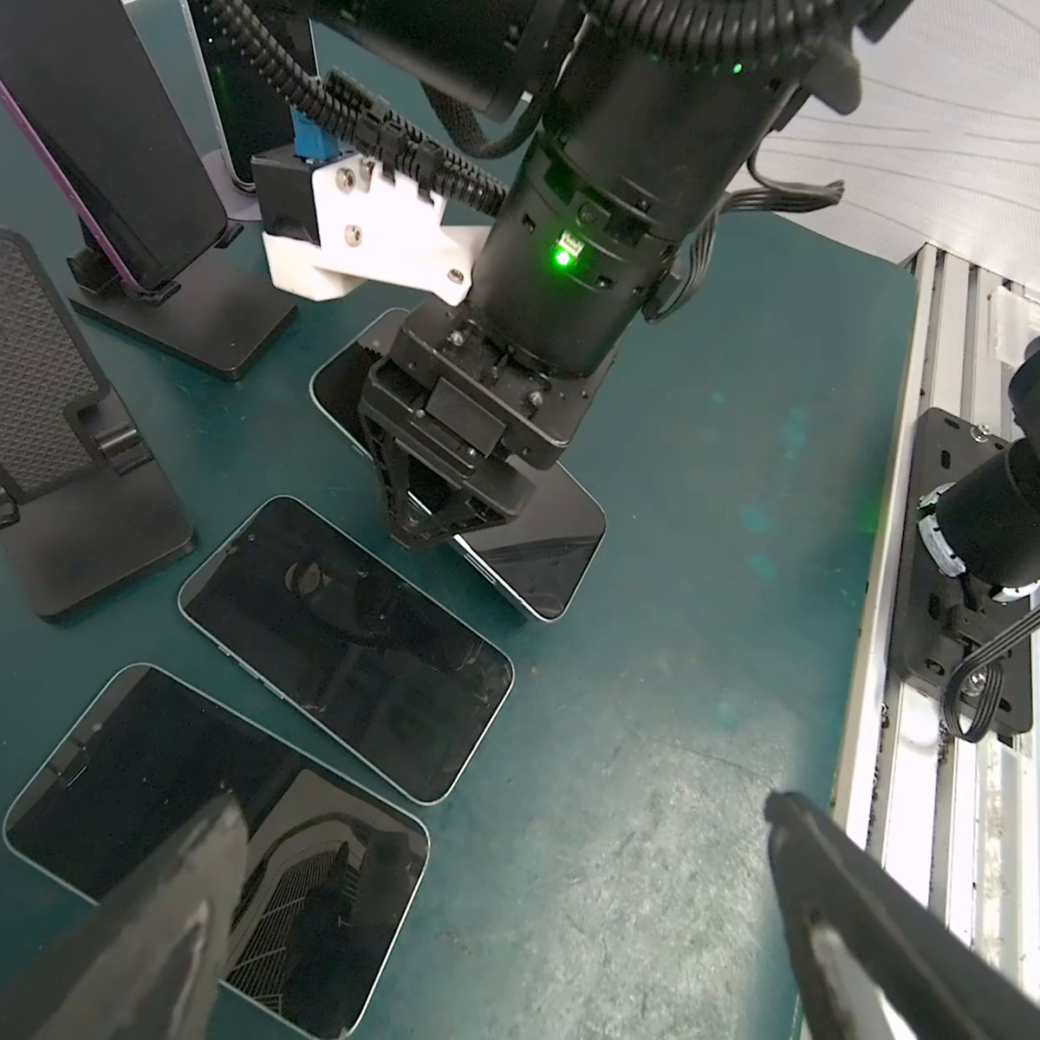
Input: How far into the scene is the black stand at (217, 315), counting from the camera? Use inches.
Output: 13.7 in
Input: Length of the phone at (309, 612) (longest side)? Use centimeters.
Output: 15.0 cm
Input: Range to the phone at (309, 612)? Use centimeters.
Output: 27.1 cm
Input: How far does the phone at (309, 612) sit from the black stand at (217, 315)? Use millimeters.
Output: 187 mm
